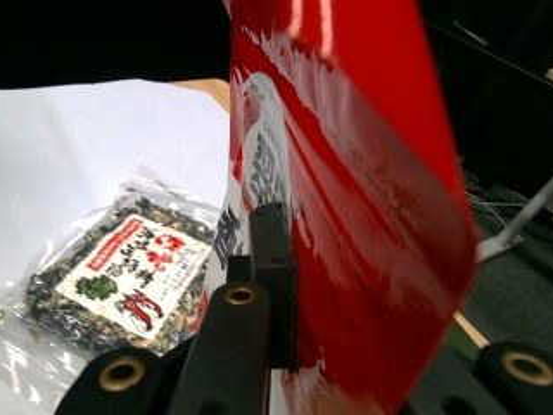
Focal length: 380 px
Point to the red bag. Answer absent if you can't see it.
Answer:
column 368, row 215
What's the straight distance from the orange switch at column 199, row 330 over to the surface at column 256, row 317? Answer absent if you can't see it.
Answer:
absent
